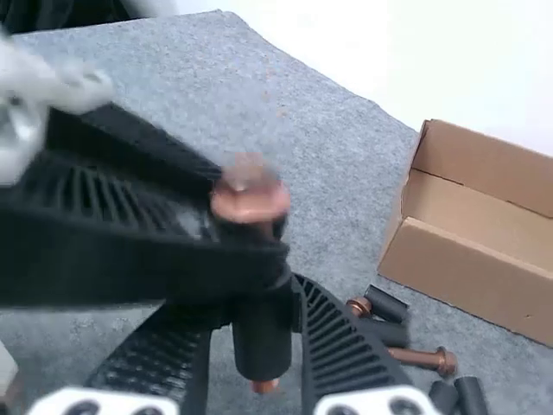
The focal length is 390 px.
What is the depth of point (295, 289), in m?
0.121
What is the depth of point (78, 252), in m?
0.073
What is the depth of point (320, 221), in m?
0.375
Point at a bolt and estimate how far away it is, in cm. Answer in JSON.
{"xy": [442, 360], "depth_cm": 27.6}
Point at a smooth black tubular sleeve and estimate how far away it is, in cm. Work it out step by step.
Pixel: (467, 388)
Edges: (459, 399), (483, 394)
Apparent span = √((483 - 459)² + (399 - 394)²) = 25 px
Real span ≈ 1.6 cm
Depth = focal length · real span / apparent span = 390 · 1.6 / 25 = 25.0 cm
